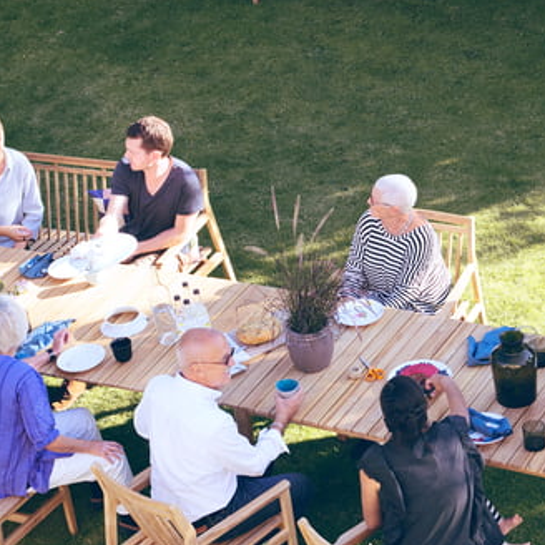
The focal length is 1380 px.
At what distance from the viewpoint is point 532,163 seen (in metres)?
10.2

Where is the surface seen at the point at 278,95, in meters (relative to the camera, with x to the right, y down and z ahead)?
(0.05, -1.46, 11.33)

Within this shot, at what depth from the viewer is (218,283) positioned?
25.3 feet

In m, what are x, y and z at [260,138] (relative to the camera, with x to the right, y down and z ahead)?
(-0.10, -1.05, 10.78)

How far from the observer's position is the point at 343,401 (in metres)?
6.68

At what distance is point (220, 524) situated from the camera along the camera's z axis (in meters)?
6.11

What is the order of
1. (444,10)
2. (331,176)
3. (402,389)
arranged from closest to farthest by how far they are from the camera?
1. (402,389)
2. (331,176)
3. (444,10)

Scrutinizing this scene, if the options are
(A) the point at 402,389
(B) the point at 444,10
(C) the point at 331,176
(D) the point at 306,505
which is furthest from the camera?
(B) the point at 444,10

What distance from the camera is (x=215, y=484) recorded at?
6.34 metres

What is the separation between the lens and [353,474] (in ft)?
24.6

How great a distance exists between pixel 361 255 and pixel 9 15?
639 cm

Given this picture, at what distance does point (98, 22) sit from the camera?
12624 millimetres

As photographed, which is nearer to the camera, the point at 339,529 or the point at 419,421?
the point at 419,421

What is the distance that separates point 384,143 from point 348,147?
281 millimetres

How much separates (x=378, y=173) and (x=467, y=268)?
8.21ft

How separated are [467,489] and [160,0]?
8084mm

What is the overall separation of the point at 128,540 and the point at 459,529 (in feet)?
5.11

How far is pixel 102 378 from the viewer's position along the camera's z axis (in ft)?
22.9

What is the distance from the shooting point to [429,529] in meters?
5.84

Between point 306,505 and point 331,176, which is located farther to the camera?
point 331,176

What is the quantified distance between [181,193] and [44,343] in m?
1.55

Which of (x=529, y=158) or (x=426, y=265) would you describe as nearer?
(x=426, y=265)

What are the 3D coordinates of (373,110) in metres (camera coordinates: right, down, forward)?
(0.80, -1.29, 11.03)
